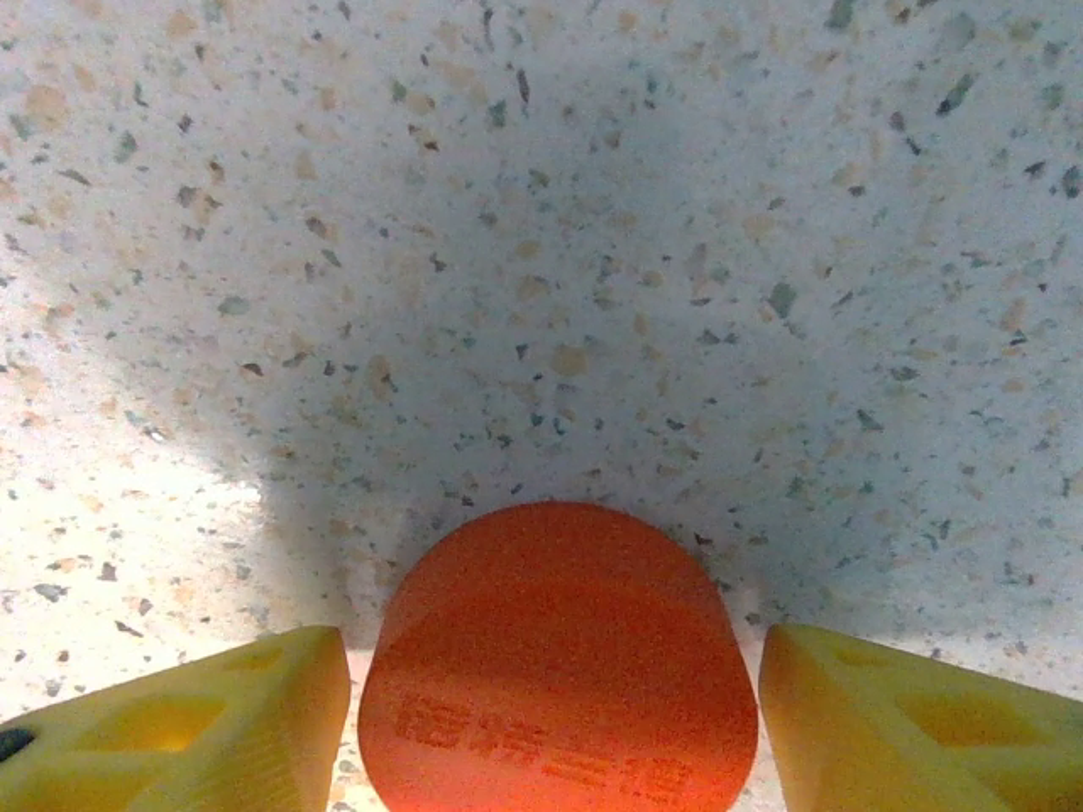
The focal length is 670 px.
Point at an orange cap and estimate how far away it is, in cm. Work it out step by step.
Position in the image: (559, 667)
Edges: (374, 657), (740, 657)
Span in pixels = 740 - 374 = 366 px
Actual span ~ 4.3 cm
Depth = focal length * actual span / span in pixels = 670 * 4.3 / 366 = 7.9 cm
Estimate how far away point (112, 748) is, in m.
0.065
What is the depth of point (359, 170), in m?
0.076
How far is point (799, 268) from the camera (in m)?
0.080
